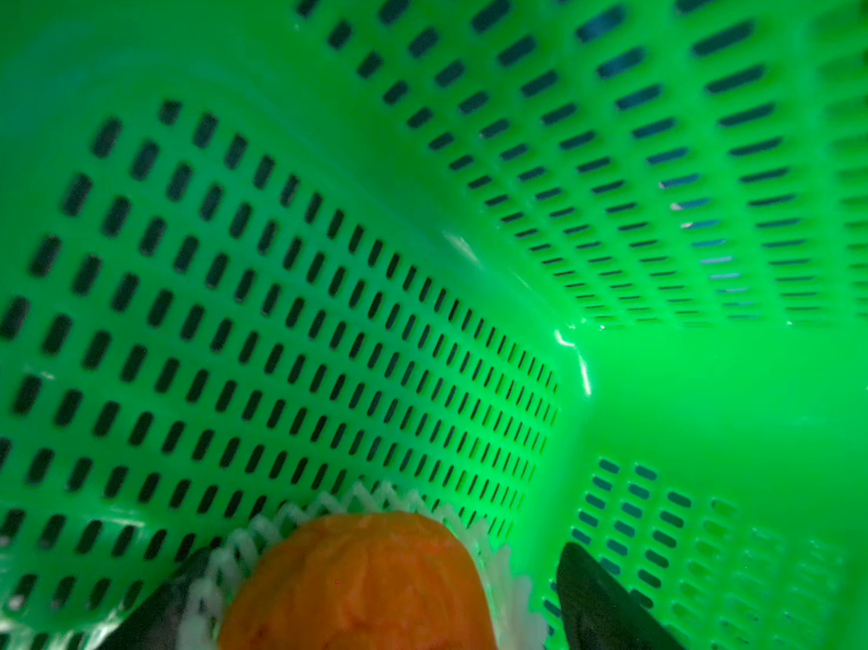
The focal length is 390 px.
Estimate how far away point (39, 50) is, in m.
0.06
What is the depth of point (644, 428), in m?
0.14
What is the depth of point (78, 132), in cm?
6.9
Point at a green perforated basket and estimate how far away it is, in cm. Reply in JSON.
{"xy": [502, 229], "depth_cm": 11.4}
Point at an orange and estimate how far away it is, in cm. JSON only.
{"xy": [366, 582], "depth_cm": 8.1}
